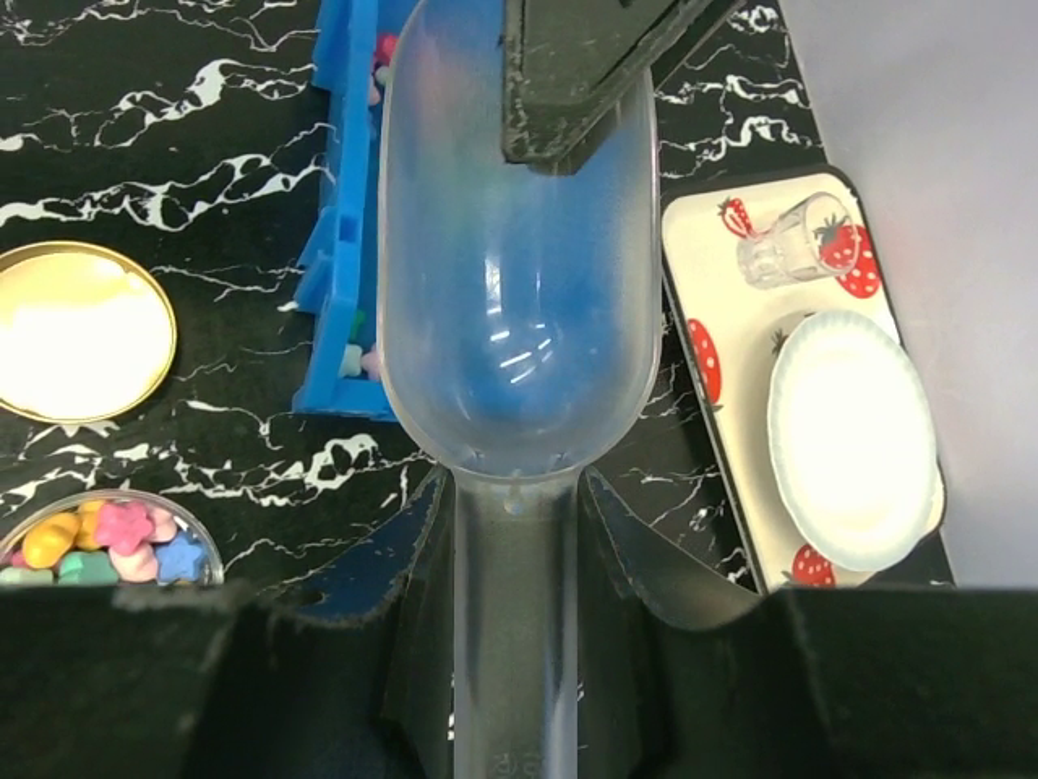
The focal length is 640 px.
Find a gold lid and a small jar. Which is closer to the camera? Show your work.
Gold lid: at (88, 323), depth ≈ 30.2 cm
Small jar: at (102, 536), depth ≈ 26.8 cm
Depths: 26.8 < 30.2
Closer to the camera: small jar
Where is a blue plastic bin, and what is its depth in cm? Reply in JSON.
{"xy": [336, 288], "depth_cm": 25.2}
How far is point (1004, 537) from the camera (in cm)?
57.3
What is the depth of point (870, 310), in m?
0.59
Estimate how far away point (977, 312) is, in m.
0.54
